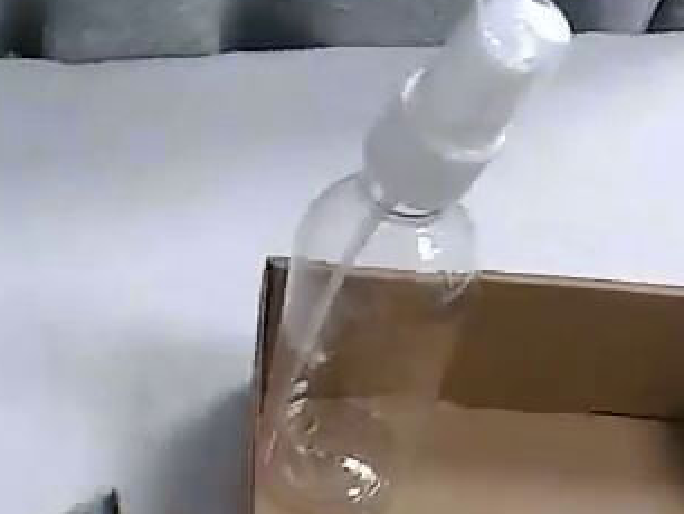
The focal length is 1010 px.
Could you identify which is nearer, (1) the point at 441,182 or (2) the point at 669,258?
(1) the point at 441,182

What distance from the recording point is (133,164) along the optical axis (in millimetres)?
356

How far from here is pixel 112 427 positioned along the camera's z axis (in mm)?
281

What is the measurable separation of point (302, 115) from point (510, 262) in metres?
0.099

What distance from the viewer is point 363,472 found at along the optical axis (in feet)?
0.857

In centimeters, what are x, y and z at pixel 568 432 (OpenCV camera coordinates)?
(6.5, 5.1, 30.4)

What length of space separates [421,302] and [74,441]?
0.117 metres

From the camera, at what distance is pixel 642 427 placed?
309mm

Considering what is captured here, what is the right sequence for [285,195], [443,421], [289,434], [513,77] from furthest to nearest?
[285,195]
[443,421]
[289,434]
[513,77]

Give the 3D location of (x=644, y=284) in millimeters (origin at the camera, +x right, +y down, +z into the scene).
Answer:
(78, 8, 277)

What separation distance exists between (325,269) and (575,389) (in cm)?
11.8

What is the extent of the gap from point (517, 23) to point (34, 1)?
255 millimetres

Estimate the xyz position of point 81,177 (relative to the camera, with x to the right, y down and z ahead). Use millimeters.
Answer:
(-91, -28, 346)

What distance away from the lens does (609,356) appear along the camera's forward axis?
0.293 meters

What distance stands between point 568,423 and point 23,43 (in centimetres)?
24.7

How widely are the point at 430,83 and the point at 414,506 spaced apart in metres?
0.136

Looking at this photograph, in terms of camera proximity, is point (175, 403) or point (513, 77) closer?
point (513, 77)

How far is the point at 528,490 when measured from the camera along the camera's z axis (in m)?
0.289

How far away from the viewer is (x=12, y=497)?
26.0 cm

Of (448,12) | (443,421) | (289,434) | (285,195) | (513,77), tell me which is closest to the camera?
(513,77)

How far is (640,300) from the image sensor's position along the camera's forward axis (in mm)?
278

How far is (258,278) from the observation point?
1.084 feet
